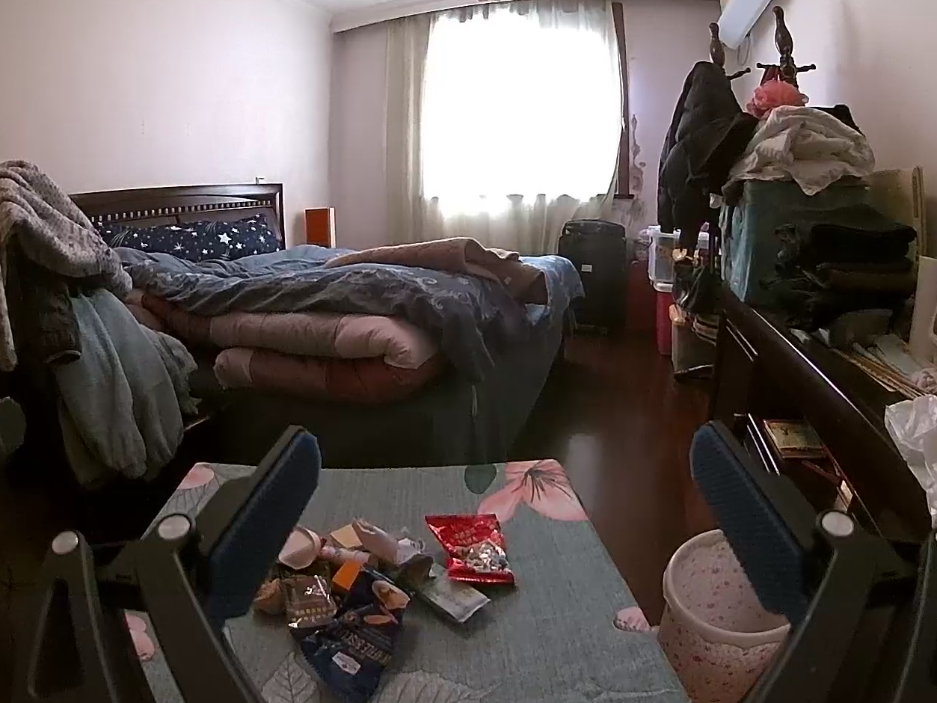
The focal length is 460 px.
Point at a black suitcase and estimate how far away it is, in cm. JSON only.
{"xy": [595, 244], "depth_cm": 298.8}
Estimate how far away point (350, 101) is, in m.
3.517
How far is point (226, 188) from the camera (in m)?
2.525
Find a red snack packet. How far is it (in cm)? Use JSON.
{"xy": [475, 544], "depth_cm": 46.2}
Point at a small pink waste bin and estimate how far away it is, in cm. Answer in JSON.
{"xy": [720, 639], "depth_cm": 37.8}
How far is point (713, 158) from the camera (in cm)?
118.5
